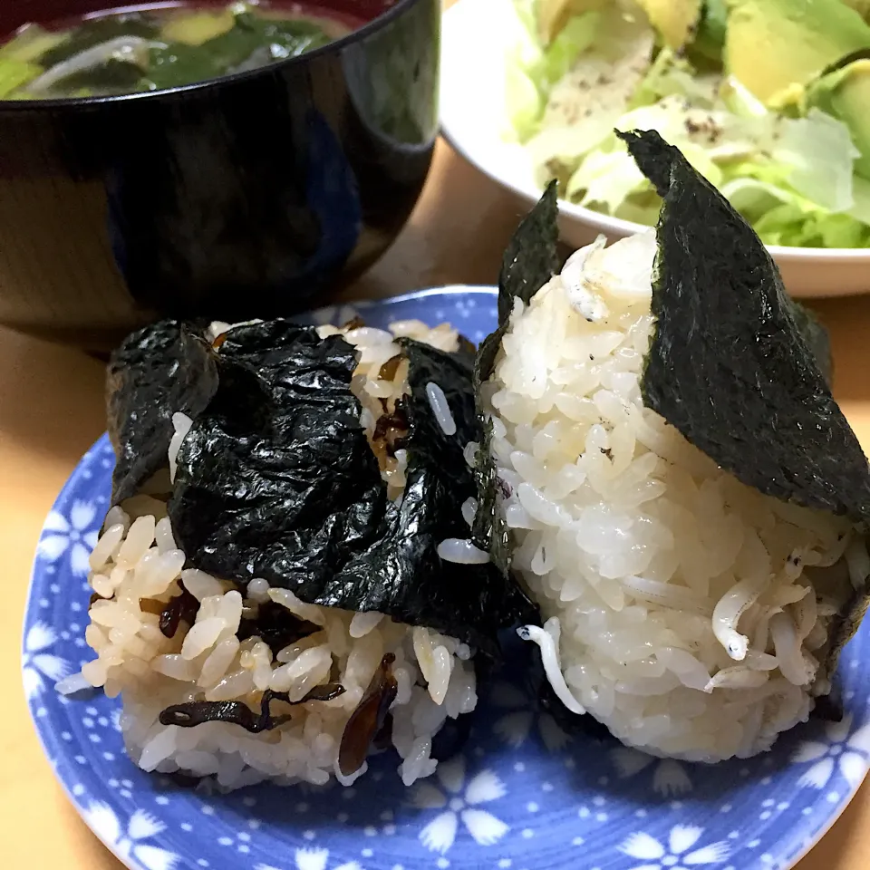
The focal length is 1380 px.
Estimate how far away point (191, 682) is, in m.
0.214
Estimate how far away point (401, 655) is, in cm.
21.5
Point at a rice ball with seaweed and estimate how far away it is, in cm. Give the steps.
Location: (289, 553)
Opposite edges: (285, 781), (293, 324)
Size in pixels = √((293 − 285)² + (781 − 324)²) = 457 px
Real size ≈ 7.1 cm
Distance from the camera = focal length × real size ÷ size in pixels = 1380 × 7.1 ÷ 457 = 21.4 cm
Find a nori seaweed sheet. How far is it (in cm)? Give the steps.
Location: (523, 285)
Opposite edges: (479, 546), (553, 181)
Size in pixels = √((553 − 479)² + (546 − 181)²) = 372 px
Real size ≈ 6.4 cm
Distance from the camera = focal length × real size ÷ size in pixels = 1380 × 6.4 ÷ 372 = 23.7 cm
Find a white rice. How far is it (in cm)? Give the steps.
Location: (651, 533)
Opposite edges: (538, 294), (756, 750)
Size in pixels = √((756 − 538)² + (750 − 294)²) = 505 px
Real size ≈ 7.5 cm
Distance from the camera = focal length × real size ÷ size in pixels = 1380 × 7.5 ÷ 505 = 20.5 cm
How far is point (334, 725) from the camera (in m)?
0.213
